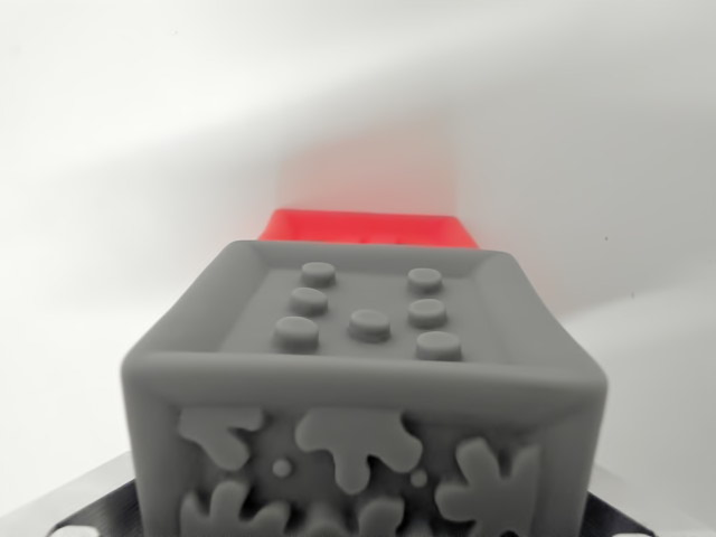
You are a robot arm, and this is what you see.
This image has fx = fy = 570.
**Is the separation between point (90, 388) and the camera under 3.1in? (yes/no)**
No.

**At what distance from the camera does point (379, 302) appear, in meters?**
Roughly 0.088m.

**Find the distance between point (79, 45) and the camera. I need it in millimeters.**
Roughly 152mm.

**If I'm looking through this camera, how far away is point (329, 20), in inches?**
Roughly 5.9in.

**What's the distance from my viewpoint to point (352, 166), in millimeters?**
Roughly 161mm.

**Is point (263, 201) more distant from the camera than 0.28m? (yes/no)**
No.

